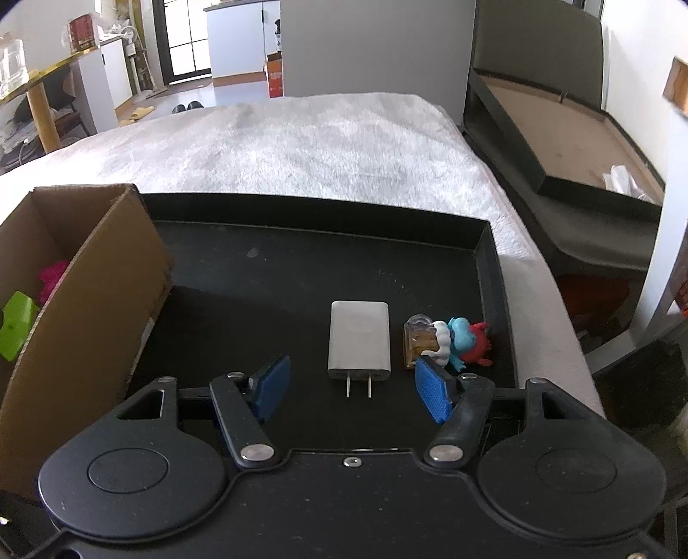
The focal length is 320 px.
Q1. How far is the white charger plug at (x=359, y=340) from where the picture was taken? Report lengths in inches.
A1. Roughly 6.9 inches.

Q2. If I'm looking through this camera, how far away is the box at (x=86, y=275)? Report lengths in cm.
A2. 11.9 centimetres or so.

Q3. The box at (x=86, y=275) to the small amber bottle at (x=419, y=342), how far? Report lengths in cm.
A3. Just about 18.3 centimetres.

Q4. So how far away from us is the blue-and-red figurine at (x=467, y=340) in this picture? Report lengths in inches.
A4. It's 6.7 inches away.

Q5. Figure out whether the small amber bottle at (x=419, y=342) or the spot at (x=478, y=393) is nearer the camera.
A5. It looks like the spot at (x=478, y=393) is nearer.

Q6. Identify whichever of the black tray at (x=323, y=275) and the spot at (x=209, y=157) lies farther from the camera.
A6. The spot at (x=209, y=157), I'd say.

